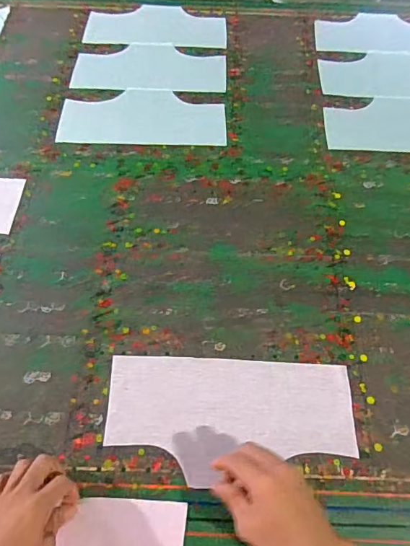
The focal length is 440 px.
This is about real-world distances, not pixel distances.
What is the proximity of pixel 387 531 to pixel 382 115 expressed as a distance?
2.305ft

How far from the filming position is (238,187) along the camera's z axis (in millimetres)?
739

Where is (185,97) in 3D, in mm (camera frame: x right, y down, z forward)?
(-40, -349, 871)

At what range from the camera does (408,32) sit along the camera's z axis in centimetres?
97.2

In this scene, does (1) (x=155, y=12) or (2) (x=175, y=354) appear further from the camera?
(1) (x=155, y=12)

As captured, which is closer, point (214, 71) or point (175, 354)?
point (175, 354)

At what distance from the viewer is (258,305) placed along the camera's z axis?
0.63m

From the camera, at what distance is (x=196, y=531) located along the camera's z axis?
490mm

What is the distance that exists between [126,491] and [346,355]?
327 millimetres

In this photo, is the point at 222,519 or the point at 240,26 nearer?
the point at 222,519

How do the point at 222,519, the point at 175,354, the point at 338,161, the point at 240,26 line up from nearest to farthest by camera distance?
the point at 222,519
the point at 175,354
the point at 338,161
the point at 240,26

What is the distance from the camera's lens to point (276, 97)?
86.5 centimetres

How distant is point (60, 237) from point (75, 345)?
0.19m

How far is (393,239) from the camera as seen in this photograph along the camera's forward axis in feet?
2.27

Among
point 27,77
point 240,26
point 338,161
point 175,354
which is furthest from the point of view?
point 240,26

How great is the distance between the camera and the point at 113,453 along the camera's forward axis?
0.53 meters

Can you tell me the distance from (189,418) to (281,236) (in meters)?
0.31

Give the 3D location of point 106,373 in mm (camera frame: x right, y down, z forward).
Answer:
(-129, 131, 579)

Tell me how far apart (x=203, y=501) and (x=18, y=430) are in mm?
236

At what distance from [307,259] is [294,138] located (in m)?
0.26

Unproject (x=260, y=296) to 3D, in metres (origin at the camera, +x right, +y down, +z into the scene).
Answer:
(0.081, 0.035, 0.640)

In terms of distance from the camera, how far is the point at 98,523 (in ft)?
1.60

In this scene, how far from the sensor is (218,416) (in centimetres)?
55.0
